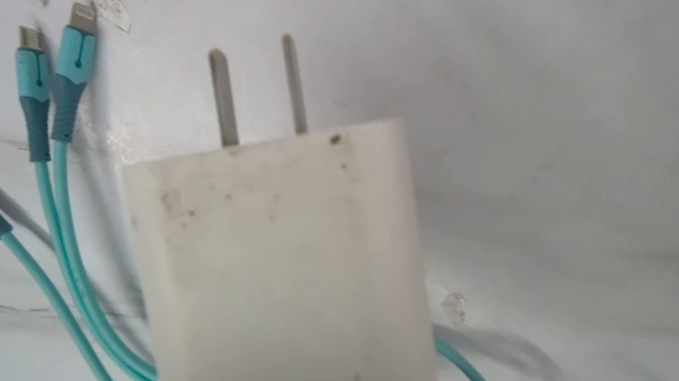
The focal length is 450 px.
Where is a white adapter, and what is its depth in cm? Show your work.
Position in the image: (274, 229)
Endpoints: (147, 312), (423, 273)
Apparent size = sqrt((423 - 147)**2 + (312 - 273)**2) = 279 px
Real size ~ 4.1 cm
Distance from the camera = focal length * real size / apparent size = 450 * 4.1 / 279 = 6.6 cm
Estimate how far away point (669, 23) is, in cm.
11.9
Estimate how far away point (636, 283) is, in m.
0.14
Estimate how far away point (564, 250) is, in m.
0.14
